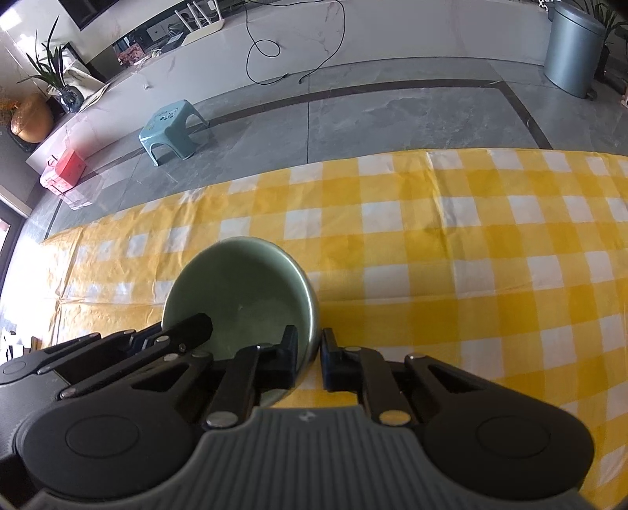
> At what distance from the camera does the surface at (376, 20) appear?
Roughly 81.1 cm.
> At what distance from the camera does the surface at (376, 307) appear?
Roughly 19.6 cm.
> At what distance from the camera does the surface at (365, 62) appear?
Roughly 99.9 cm.
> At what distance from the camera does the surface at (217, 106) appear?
Roughly 110.9 cm.
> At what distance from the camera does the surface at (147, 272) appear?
Roughly 26.6 cm.
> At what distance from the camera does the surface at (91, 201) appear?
Roughly 117.1 cm.
